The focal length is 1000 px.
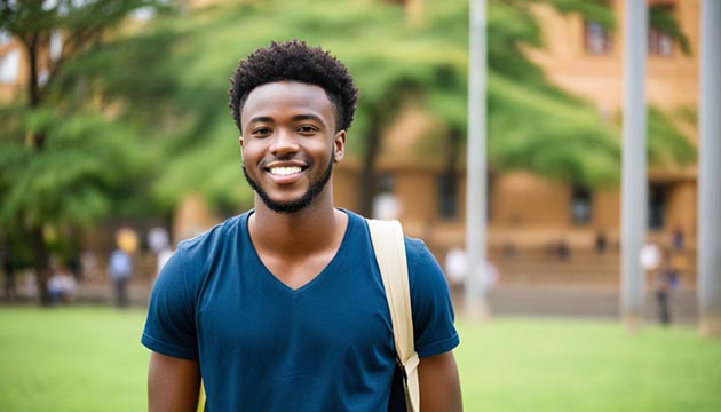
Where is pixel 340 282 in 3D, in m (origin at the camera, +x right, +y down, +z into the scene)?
(-0.06, 0.21, 2.80)

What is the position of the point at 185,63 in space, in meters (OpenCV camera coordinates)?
(-5.46, -4.46, 31.25)

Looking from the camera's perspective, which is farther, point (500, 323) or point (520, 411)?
point (500, 323)

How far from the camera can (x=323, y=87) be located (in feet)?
9.55

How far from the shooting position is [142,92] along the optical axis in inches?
1262

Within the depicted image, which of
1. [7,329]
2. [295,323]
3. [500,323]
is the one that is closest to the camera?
[295,323]

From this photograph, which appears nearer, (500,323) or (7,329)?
(7,329)

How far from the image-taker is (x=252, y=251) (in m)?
2.87

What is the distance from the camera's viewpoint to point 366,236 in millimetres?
2920

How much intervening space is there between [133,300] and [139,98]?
259 inches

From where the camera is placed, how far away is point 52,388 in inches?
408

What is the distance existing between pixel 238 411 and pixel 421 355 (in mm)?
544

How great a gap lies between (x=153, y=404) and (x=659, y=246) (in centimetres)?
3954

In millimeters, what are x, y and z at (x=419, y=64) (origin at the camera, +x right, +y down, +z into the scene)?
(1681, -4030, 28484)

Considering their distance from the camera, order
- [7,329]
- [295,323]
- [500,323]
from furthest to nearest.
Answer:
[500,323], [7,329], [295,323]

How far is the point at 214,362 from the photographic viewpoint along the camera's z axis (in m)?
2.80

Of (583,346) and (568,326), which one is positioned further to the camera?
(568,326)

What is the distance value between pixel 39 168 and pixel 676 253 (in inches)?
853

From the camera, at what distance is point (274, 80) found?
287 cm

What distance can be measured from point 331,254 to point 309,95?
0.46m

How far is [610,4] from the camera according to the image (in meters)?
38.8

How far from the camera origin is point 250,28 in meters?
30.5

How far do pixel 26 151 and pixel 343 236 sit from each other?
2864 cm
